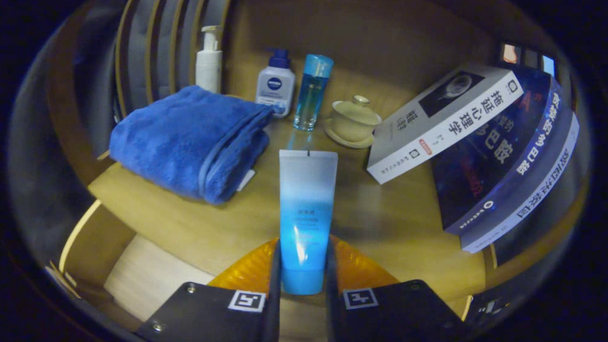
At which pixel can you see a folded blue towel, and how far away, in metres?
[190,142], 0.152 metres

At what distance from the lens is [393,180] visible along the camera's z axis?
0.863 ft

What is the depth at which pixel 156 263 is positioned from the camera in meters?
0.12

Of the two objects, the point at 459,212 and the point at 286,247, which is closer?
the point at 286,247

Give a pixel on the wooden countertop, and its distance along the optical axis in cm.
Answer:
(397, 218), 21.0 cm

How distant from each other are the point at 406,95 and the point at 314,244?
322 mm

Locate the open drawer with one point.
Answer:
(153, 279)

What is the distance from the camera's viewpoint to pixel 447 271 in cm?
15.4

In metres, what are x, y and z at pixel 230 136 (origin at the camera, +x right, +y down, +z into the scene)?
(-0.070, -0.038, 0.177)

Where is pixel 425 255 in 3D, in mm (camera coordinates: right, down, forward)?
(134, 109, 171)

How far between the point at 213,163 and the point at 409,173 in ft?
0.91

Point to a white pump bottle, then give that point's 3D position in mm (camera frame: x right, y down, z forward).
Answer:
(209, 62), at (-152, -196, 247)

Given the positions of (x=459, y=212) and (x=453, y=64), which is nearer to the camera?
(x=459, y=212)

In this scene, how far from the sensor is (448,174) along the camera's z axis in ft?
0.81

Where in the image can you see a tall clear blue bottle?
[311, 94]

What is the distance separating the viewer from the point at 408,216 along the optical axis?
214 mm

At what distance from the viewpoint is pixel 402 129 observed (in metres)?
0.24

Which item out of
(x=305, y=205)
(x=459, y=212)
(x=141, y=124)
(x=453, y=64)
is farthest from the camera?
(x=453, y=64)

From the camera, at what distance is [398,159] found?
0.704 ft

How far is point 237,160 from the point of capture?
172 millimetres

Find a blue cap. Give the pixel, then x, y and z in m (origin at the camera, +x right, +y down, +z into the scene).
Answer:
(280, 59), at (-0.035, -0.190, 0.251)

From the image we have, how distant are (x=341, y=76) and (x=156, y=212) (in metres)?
0.35

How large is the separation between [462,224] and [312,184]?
0.686 ft
